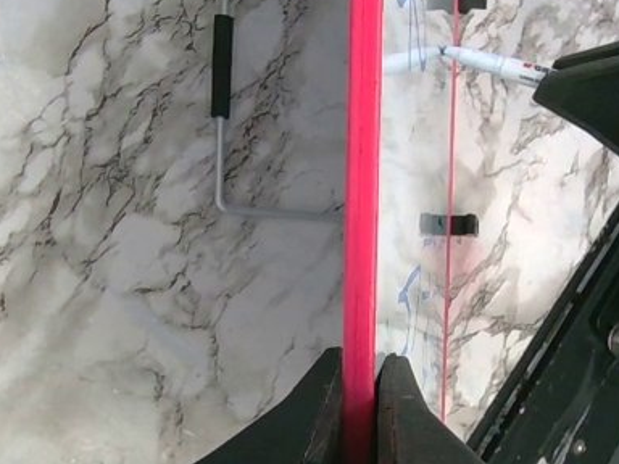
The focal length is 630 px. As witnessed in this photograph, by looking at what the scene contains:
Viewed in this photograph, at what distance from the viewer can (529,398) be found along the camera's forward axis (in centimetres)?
46.6

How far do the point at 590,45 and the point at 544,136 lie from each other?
92 millimetres

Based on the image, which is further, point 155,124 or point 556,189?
point 556,189

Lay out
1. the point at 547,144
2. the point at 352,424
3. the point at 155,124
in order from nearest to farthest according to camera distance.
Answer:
the point at 352,424, the point at 155,124, the point at 547,144

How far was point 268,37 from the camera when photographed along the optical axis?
36.7 centimetres

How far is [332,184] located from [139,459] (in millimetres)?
188

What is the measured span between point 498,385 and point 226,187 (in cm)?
24.8

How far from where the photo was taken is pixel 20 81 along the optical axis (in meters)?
0.31

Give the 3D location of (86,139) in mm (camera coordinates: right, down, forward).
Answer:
(-106, -44, 323)

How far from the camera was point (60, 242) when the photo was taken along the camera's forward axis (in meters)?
0.32

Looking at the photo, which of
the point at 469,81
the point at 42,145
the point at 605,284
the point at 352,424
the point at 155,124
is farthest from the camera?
the point at 605,284

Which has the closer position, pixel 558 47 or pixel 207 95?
pixel 207 95

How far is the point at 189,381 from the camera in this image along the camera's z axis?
1.128 ft

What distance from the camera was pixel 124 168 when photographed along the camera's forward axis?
331mm

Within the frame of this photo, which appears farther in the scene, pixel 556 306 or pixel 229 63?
pixel 556 306

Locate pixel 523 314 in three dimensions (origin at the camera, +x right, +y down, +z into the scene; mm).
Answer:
(161, 62, 460)

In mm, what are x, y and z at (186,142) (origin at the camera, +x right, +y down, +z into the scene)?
(-63, -46, 346)

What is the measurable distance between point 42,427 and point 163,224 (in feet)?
0.38

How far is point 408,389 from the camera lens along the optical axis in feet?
0.40

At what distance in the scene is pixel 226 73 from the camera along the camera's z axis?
352 millimetres

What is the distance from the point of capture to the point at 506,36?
0.45 m

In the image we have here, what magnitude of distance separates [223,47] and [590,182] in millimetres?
314

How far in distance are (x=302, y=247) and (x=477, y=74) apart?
181 mm
